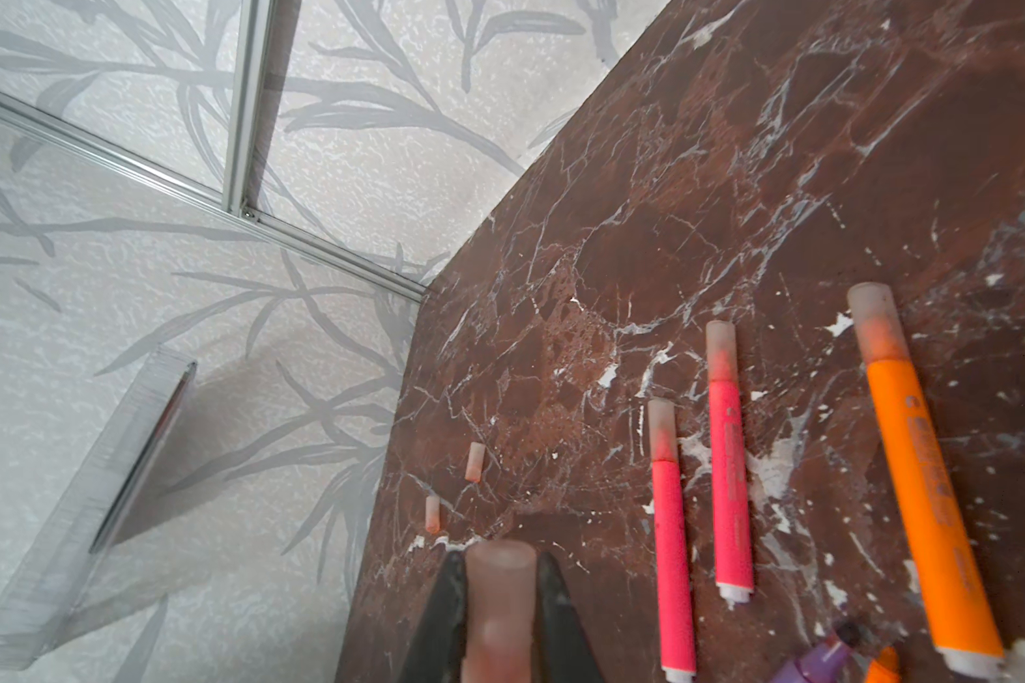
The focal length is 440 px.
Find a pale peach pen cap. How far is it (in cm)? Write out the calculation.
Location: (876, 323)
Opposite edges: (866, 282), (886, 359)
Span in the image = sqrt((886 - 866)^2 + (359 - 282)^2) = 80 px
True span: about 3.4 cm
Depth = focal length * true span / span in the image = 440 * 3.4 / 80 = 18.7 cm
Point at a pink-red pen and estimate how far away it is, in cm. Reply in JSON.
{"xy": [733, 551], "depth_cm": 20.6}
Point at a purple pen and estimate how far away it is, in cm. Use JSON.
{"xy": [811, 676], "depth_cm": 16.7}
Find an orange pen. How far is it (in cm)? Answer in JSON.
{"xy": [954, 600], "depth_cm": 14.1}
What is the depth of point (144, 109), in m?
0.701
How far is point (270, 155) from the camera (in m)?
0.746
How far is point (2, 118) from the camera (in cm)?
70.8
